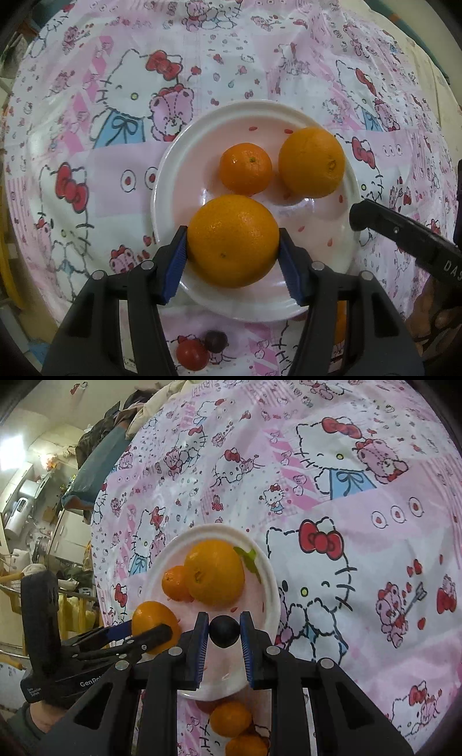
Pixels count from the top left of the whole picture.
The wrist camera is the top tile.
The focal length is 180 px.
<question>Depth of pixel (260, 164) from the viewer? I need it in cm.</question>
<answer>13.3 centimeters, roughly.</answer>
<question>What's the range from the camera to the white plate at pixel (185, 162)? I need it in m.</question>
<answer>Somewhere near 0.139 meters.</answer>
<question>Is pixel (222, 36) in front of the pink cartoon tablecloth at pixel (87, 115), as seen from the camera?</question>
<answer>no</answer>
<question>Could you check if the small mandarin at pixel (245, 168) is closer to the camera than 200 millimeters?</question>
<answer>yes</answer>
